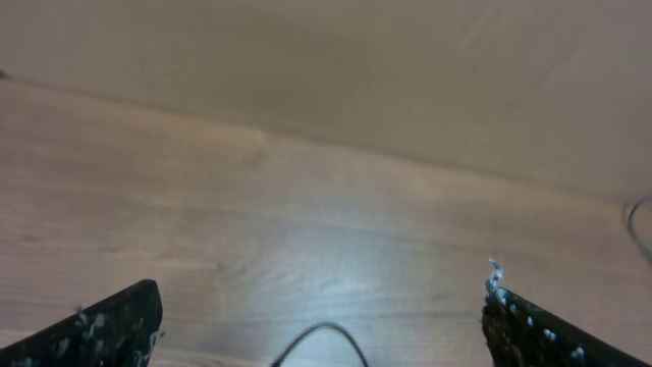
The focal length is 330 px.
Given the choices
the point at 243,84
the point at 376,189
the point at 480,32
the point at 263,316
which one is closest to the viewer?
the point at 480,32

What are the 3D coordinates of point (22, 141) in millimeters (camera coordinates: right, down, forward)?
(-488, -69, 526)

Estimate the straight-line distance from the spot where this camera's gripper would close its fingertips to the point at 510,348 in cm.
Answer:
5.0

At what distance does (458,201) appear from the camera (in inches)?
25.20

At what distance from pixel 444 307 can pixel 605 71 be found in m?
0.409

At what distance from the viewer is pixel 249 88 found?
1.738ft

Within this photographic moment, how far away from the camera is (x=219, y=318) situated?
475 mm

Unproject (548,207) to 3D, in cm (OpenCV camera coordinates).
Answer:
(45.6, 4.8, 67.7)

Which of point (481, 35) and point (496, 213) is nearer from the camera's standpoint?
point (481, 35)

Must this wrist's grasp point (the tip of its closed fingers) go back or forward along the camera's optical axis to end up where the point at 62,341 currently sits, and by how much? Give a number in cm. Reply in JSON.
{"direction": "back", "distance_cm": 3.4}

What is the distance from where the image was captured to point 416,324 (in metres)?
0.526

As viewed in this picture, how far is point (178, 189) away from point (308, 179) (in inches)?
8.55

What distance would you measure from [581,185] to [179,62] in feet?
2.624

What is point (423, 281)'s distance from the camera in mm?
558

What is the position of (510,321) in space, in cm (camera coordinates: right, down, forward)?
(4.6, 3.5, 8.3)

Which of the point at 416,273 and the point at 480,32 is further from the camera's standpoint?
the point at 416,273

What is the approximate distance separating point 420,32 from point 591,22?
0.622 ft

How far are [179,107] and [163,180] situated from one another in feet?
0.464

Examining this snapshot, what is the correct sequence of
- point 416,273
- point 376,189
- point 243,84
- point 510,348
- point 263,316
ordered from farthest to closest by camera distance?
point 376,189
point 416,273
point 243,84
point 263,316
point 510,348

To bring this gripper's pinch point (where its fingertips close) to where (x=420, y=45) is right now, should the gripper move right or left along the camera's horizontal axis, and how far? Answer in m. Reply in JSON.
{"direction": "right", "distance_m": 0.121}

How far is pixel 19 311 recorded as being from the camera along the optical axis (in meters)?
0.434

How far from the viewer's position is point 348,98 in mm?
528

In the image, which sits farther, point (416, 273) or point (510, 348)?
point (416, 273)

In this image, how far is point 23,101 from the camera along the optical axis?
0.554 meters

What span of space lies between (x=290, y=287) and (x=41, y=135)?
18.79 inches

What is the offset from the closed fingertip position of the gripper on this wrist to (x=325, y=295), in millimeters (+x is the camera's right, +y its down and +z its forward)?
(-2, 140, 423)

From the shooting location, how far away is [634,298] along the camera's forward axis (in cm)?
62.4
